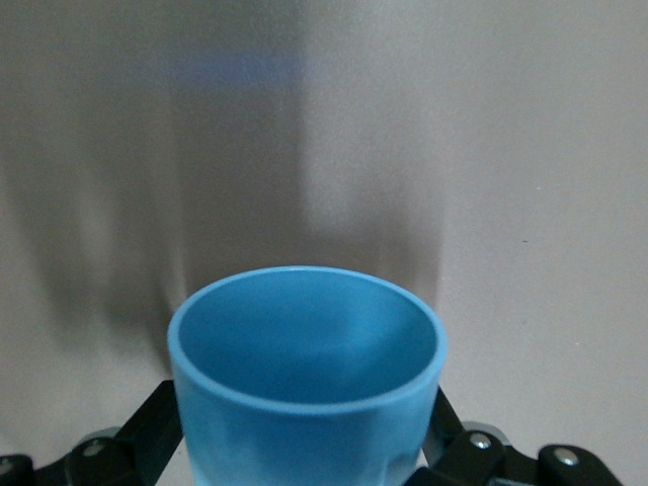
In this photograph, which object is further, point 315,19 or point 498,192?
point 498,192

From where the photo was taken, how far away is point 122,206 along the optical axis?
14.5 cm

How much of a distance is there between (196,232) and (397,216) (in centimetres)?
7.8

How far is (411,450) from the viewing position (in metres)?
0.109

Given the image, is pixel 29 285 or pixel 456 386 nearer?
pixel 29 285

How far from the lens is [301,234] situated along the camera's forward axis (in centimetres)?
15.4

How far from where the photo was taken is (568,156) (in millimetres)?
159

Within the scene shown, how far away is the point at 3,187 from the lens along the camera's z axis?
139mm

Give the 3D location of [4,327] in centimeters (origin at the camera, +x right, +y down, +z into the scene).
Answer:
(-12.3, 3.2, 14.8)

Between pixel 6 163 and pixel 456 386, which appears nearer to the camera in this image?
pixel 6 163

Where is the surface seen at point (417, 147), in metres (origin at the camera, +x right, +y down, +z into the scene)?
(0.035, -0.038, 0.152)

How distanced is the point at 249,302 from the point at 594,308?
15.2cm

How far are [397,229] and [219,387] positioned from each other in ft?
0.306

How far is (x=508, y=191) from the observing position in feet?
0.523

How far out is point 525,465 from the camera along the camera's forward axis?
0.102 m

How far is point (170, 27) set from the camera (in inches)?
5.31

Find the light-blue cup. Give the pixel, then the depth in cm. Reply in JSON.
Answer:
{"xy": [304, 385], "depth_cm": 15.8}

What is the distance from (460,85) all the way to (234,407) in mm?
136
